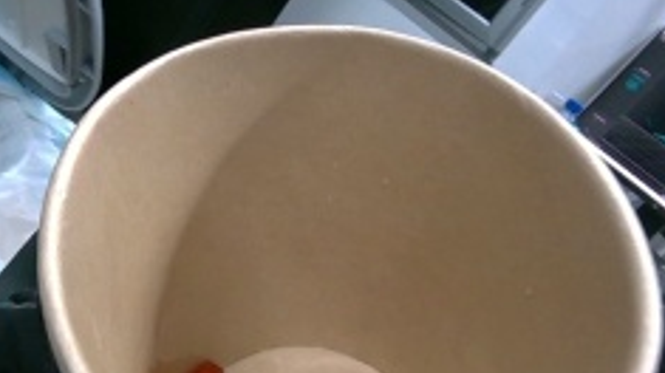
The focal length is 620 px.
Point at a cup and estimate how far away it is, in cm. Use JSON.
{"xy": [335, 281], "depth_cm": 13.7}
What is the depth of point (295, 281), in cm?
13.9
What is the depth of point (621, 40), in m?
1.452
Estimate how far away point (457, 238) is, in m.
0.106
